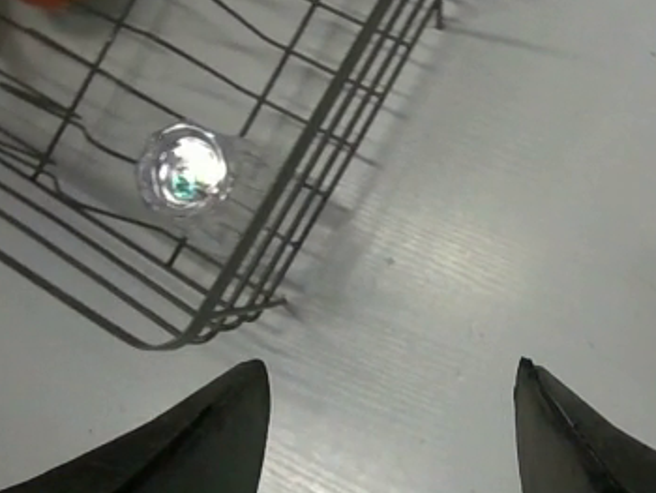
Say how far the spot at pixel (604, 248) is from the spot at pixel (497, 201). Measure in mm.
approximately 60 millimeters
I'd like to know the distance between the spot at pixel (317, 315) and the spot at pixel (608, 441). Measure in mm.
approximately 315 millimeters
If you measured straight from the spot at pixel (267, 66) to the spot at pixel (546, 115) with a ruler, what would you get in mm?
approximately 166 millimeters
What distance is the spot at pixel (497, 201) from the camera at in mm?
approximately 383 millimeters
